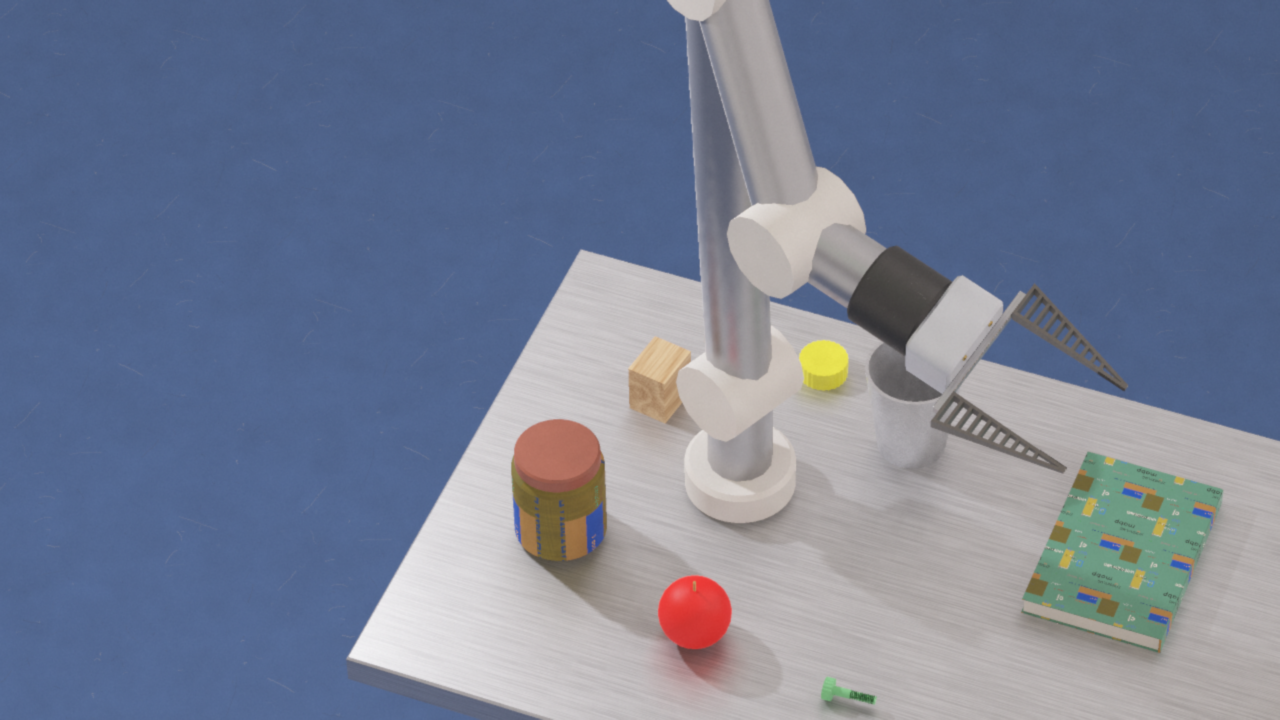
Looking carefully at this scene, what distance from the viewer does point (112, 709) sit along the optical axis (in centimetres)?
471.0

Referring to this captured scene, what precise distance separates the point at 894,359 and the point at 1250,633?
390 millimetres

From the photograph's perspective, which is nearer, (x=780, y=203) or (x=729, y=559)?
(x=780, y=203)

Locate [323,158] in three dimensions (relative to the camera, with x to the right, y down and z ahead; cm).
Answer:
(-38.6, -24.6, 529.0)

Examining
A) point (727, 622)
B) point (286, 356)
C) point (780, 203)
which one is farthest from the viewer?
point (286, 356)

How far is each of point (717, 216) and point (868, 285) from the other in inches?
8.82

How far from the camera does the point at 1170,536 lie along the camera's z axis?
368.5 centimetres

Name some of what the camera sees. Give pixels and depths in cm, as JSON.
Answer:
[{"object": "bolt", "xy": [844, 692], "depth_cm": 358.3}, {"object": "book", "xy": [1122, 551], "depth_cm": 367.5}]

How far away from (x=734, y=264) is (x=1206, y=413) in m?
1.56

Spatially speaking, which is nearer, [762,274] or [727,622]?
[762,274]

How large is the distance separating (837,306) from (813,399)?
1.28 metres

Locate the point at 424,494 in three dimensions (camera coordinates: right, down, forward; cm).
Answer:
(-24.4, 15.2, 491.4)

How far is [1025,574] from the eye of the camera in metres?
3.68

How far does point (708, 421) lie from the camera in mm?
3657

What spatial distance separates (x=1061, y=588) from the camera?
3648 millimetres

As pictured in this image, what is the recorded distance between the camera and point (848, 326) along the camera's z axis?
3.88 meters

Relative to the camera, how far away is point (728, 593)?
367.5 cm

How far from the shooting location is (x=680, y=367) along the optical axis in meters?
3.79
